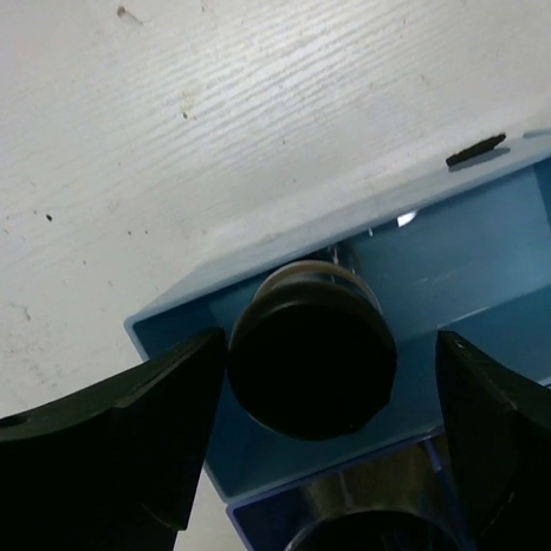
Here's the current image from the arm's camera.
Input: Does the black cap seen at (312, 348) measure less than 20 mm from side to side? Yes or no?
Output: no
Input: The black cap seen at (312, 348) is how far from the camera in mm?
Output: about 120 mm
